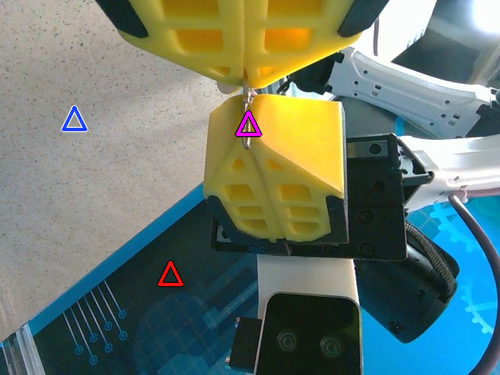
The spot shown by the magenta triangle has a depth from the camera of 8 centimetres.
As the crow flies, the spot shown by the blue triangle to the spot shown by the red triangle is 41 centimetres.
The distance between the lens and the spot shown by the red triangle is 69 centimetres.
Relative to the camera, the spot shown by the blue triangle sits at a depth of 40 centimetres.
